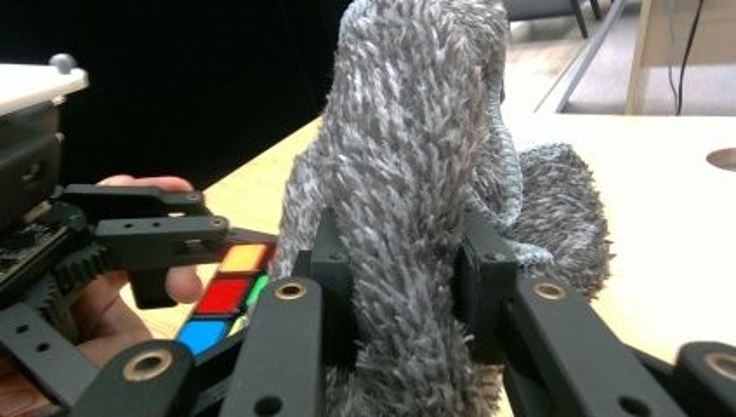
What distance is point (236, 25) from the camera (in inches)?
43.47

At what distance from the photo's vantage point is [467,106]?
76 mm

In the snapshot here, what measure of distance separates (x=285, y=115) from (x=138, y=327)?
1.214 meters

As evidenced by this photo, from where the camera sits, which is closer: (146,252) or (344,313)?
(344,313)

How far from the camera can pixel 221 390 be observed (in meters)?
0.063

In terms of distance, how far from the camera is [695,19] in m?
1.114

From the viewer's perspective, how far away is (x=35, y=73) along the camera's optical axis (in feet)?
0.376

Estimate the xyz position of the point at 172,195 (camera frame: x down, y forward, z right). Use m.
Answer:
(-0.006, 0.168, -0.087)

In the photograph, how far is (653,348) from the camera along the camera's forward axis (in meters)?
0.210

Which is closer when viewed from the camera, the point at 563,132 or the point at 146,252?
the point at 146,252

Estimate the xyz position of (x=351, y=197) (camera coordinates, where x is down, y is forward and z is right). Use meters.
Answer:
(-0.002, 0.076, -0.003)

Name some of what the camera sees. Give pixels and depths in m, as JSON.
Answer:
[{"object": "grey fluffy cloth", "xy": [408, 174], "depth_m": 0.074}]

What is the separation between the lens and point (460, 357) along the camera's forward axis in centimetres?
7.5

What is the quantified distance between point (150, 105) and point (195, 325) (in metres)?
0.975

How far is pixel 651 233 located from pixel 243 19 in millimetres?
1177

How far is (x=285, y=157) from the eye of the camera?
563mm

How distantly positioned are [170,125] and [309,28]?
0.631 meters

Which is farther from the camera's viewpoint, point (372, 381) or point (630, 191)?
point (630, 191)
